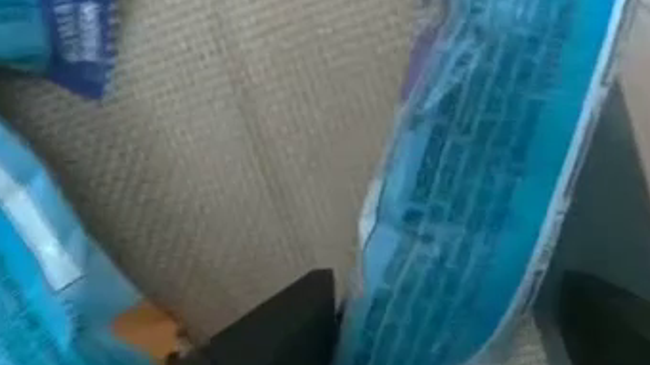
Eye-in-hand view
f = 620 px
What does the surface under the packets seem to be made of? Woven fabric, like burlap
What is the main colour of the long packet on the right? Bright blue
Please report the distance between the lens and the blue bar at (501, 146). Use cm. Answer in a sentence. From the lens, the blue bar at (501, 146) is about 8.1 centimetres away.
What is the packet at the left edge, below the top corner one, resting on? The packet is on a woven surface.
